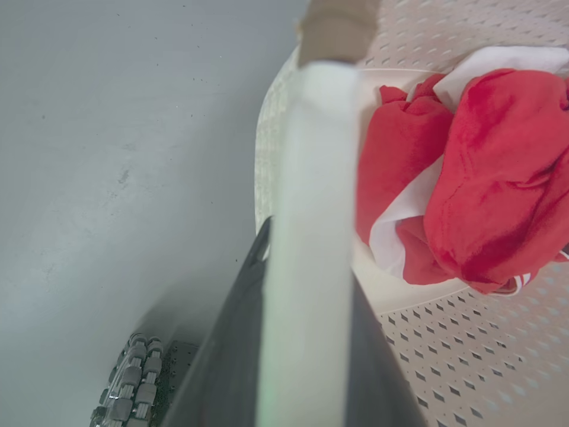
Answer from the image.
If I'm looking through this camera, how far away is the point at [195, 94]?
About 224 mm.
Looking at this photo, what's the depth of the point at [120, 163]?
About 223 mm.
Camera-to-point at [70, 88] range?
About 205 mm.
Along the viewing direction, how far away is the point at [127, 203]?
About 230 mm.
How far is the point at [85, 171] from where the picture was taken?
About 219 mm.
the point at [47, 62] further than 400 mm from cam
No.
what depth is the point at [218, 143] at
About 236 mm.
